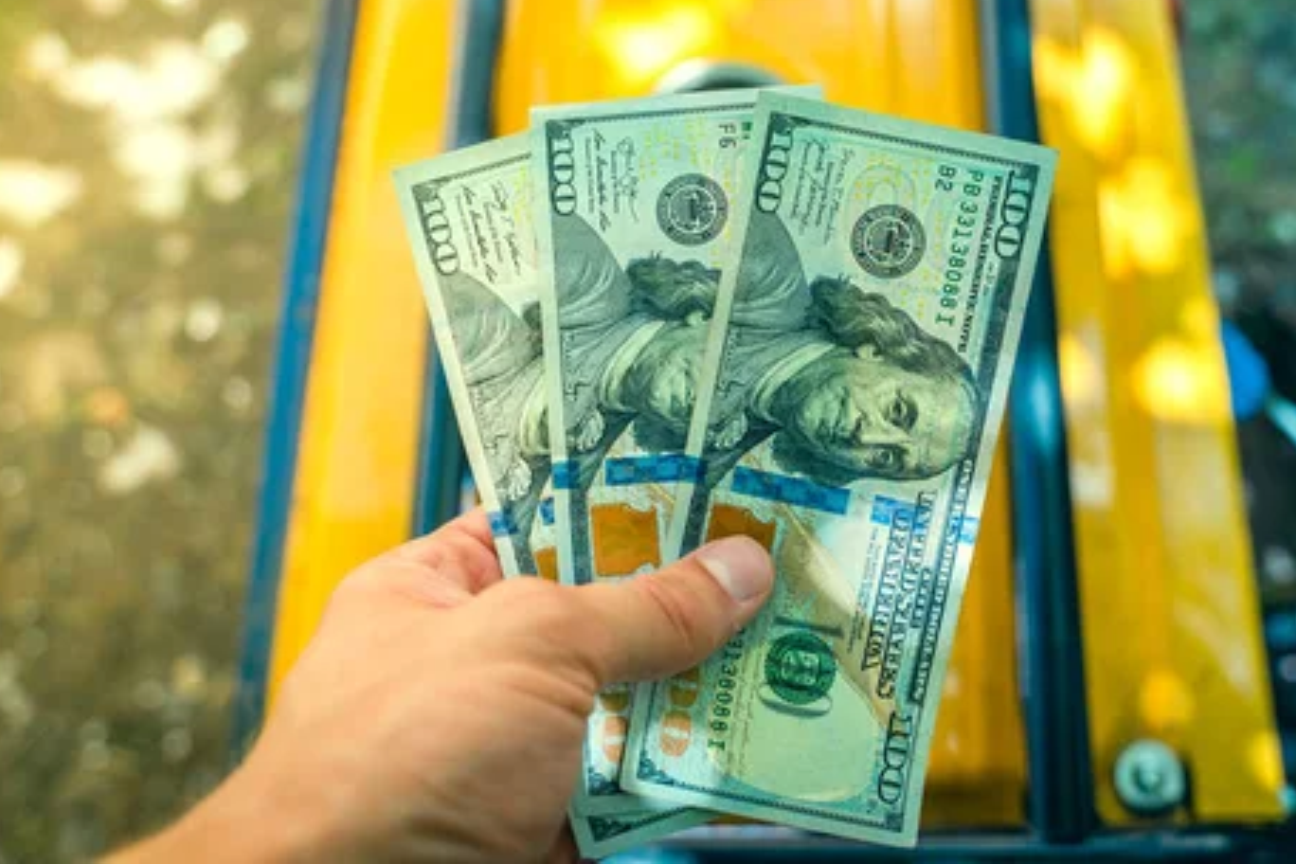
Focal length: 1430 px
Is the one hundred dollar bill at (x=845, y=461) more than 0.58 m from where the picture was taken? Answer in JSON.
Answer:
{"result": false}
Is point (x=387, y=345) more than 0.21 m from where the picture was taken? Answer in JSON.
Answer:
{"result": true}
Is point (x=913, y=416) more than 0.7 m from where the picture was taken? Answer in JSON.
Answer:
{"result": false}
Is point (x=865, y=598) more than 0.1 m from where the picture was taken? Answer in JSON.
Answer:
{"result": true}
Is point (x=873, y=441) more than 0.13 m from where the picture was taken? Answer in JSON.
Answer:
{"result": true}
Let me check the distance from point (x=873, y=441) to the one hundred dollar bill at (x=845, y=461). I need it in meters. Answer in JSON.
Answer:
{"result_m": 0.007}
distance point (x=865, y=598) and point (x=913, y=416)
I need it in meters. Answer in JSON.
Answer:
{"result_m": 0.040}
